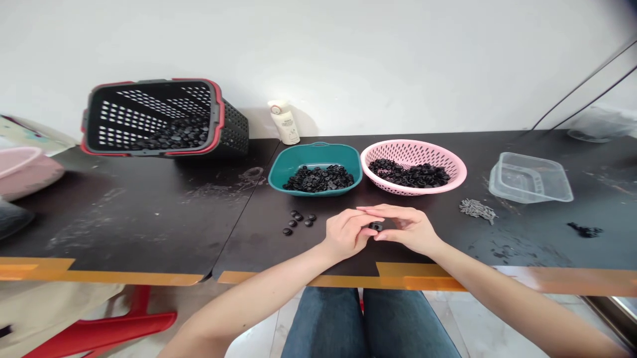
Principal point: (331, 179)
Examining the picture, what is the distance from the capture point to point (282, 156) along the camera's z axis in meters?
0.414

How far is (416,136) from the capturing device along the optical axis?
0.559 metres

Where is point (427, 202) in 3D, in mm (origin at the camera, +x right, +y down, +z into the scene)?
(235, 75, 386)

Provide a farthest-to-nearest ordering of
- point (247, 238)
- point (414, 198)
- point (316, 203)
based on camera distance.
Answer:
point (316, 203)
point (414, 198)
point (247, 238)

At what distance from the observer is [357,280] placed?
0.270 m

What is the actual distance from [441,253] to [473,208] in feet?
0.717

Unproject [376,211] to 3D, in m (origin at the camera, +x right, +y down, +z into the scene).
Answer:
(0.060, 0.058, 0.212)

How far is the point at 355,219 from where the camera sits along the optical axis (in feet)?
0.673

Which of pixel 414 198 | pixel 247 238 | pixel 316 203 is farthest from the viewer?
pixel 316 203

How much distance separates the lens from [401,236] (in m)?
0.210

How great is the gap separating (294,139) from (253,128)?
18.0 centimetres

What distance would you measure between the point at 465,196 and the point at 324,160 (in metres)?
0.385

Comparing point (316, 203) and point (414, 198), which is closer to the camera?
point (414, 198)

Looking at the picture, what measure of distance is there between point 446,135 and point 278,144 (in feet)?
2.006

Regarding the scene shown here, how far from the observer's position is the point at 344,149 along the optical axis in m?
0.435

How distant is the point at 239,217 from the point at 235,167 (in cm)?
24.4

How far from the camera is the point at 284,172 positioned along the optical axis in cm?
42.0

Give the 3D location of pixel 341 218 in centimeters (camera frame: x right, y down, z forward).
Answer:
(1.3, 7.1, 21.8)

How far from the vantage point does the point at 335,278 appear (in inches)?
10.76

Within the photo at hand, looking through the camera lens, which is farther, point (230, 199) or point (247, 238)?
point (230, 199)

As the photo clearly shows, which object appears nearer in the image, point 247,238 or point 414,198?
point 247,238

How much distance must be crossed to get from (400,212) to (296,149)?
344 millimetres

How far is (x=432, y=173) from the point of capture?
1.301ft
